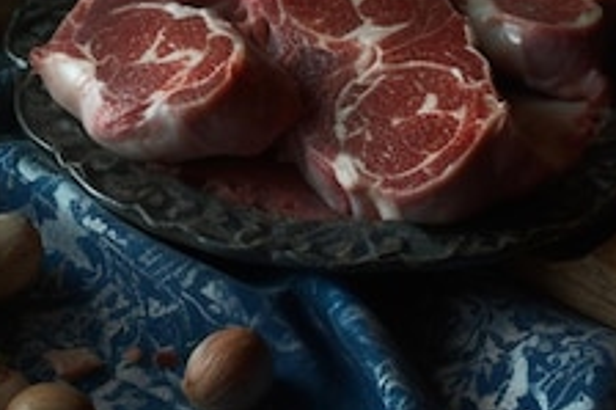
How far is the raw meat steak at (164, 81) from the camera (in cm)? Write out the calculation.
Opposite edges: (40, 81), (293, 83)
Actual span ≈ 24.7 cm
Apparent span = √((293 − 40)² + (83 − 81)²) = 253 px
Focal length ≈ 2040 px
Depth = focal length × actual span ÷ apparent span = 2040 × 24.7 ÷ 253 = 199.2 cm
